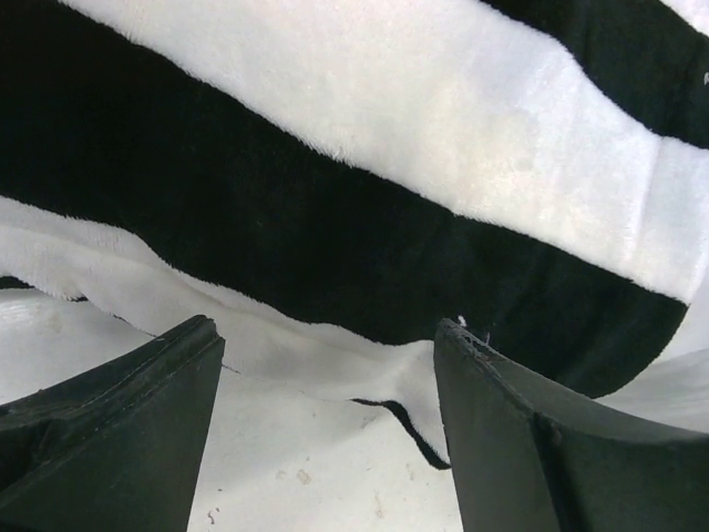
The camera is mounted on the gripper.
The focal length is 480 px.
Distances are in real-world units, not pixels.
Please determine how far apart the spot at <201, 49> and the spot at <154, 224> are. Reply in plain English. About 5.3 cm apart.
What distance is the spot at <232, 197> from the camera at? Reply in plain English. That's 14.8 cm.
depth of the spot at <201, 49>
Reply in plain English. Close to 13.1 cm.
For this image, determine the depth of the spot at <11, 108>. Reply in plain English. That's 12.6 cm.
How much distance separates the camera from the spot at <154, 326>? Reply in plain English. The camera is 16.9 cm from the spot at <154, 326>.
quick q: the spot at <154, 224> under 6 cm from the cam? No.
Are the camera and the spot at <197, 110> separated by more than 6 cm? Yes.
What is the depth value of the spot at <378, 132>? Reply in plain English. It's about 15.4 cm away.
